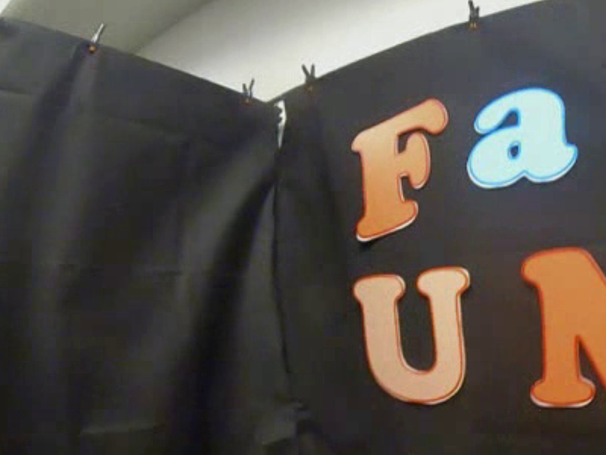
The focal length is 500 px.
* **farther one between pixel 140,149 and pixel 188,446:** pixel 140,149
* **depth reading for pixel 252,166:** 147 cm
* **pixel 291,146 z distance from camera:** 149 cm
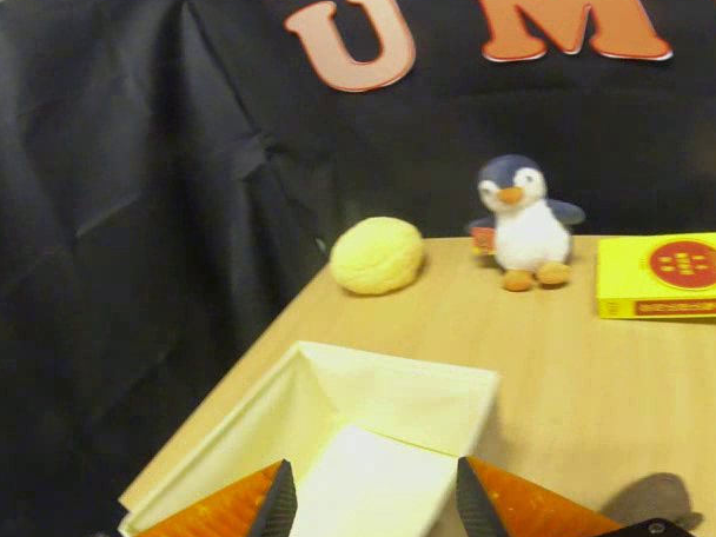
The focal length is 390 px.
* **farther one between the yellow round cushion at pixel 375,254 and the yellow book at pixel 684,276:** the yellow round cushion
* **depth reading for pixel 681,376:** 31 cm
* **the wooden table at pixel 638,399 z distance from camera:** 31 cm
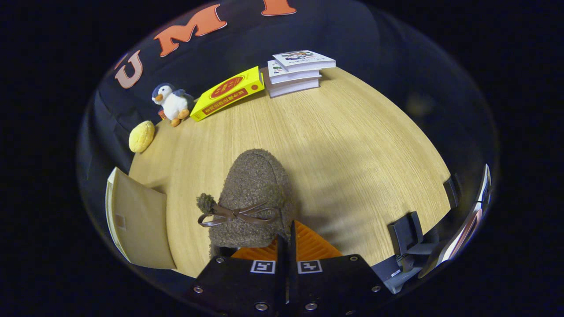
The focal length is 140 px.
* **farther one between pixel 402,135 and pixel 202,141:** pixel 202,141
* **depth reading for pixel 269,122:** 32 cm
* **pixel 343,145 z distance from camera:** 25 cm
